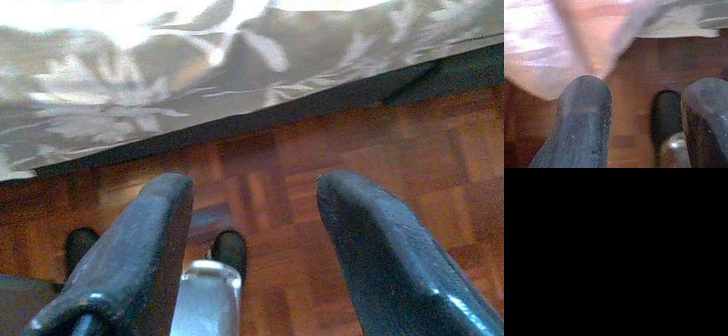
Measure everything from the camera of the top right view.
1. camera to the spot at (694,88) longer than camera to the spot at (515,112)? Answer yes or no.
No
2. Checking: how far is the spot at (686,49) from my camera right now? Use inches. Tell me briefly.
Its depth is about 25.7 inches.
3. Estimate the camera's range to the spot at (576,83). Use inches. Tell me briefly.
Looks like 3.7 inches.
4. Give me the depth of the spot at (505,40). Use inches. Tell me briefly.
7.1 inches.
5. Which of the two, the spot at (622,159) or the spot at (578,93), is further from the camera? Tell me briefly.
Looks like the spot at (622,159).
